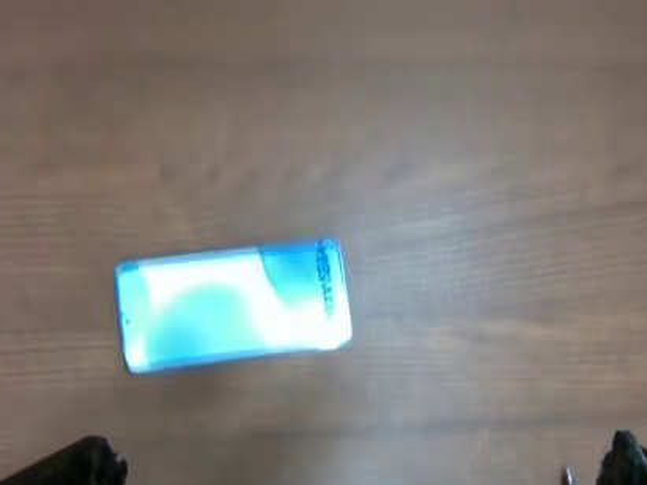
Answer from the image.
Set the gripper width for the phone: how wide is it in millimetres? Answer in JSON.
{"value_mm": 76}

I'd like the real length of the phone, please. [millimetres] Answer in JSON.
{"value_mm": 155}

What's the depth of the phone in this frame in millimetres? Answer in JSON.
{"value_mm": 357}

